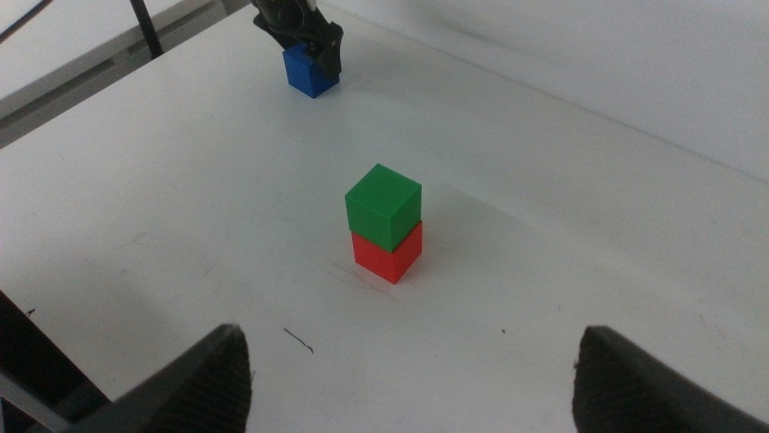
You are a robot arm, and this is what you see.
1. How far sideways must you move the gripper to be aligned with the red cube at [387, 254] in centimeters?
left: 0.3 cm
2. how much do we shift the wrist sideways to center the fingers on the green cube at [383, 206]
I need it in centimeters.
left: 0.7 cm
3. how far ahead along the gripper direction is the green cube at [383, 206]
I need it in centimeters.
roughly 34.8 cm
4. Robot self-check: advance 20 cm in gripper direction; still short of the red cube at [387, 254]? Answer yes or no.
yes
